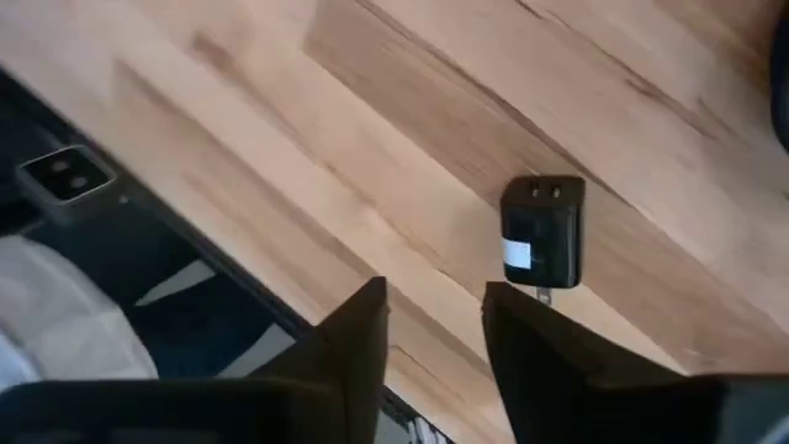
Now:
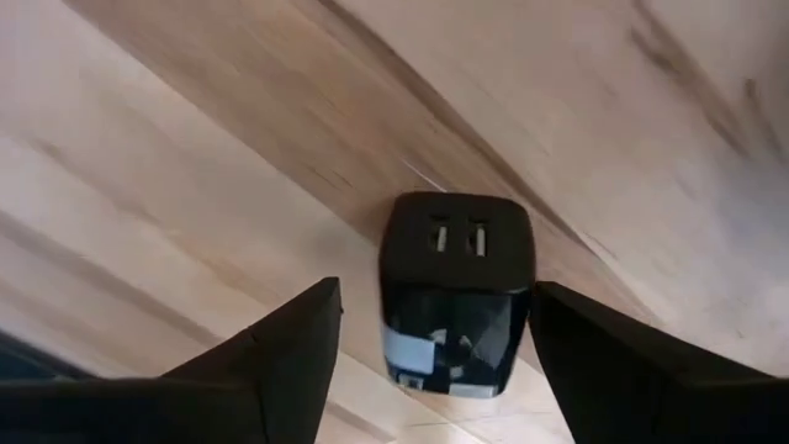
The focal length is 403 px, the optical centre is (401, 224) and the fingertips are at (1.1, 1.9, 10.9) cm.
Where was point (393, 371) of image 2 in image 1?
[508, 271]
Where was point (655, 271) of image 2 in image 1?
[681, 220]
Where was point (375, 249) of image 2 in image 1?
[497, 215]
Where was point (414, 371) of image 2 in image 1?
[520, 268]
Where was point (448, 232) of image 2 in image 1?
[538, 191]
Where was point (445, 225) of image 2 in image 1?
[537, 188]
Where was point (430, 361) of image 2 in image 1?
[528, 259]
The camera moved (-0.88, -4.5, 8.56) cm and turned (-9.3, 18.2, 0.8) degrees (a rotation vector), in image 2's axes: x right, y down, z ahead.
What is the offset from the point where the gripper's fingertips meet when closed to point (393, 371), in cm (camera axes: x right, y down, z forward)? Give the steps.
In image 1: (508, 271)
Lens distortion: small
With the camera's turn undone = (508, 271) rotated by (9.3, -18.2, -0.8) degrees = (377, 204)
Parallax in y = 204 - 371 = -167 px
Pixels from centre = 204 - 224 = -20 px
Depth = (focal length * move down - pixels from centre * move ahead) / parallax = (403 * (-4.5) - (-20) * 8.56) / (-167) = (-1813.5 - (-171.2)) / (-167) = -1642.3 / (-167) = 9.8 cm
Right of the camera = (x - centre x) * depth / focal length = (393 - 401) * 9.8 / 403 = -0.2 cm
Down from the camera = (y - centre y) * depth / focal length = (371 - 224) * 9.8 / 403 = 3.6 cm
From the fingertips = (right, down, depth) - fingertips = (-0.2, 3.6, 9.8) - (1.1, 1.9, 10.9) = (-1.3, 1.7, -1.1) cm
Between the fingers? maybe
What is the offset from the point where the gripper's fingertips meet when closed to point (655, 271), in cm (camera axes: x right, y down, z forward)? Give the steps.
In image 1: (681, 220)
Lens distortion: small
With the camera's turn undone = (681, 220) rotated by (9.3, -18.2, -0.8) degrees = (523, 156)
Parallax in x = 523 - 655 = -132 px
Pixels from centre = 523 - 401 = 122 px
Depth = (focal length * move right - pixels from centre * move ahead) / parallax = (403 * (-0.88) - 122 * 8.56) / (-132) = (-354.64 - 1044.32) / (-132) = -1398.96 / (-132) = 10.6 cm
Right of the camera = (x - centre x) * depth / focal length = (655 - 401) * 10.6 / 403 = 6.7 cm
Down from the camera = (y - centre y) * depth / focal length = (271 - 224) * 10.6 / 403 = 1.2 cm
From the fingertips = (right, down, depth) - fingertips = (6.7, 1.2, 10.6) - (1.1, 1.9, 10.9) = (5.6, -0.7, -0.3) cm
Between the fingers? no
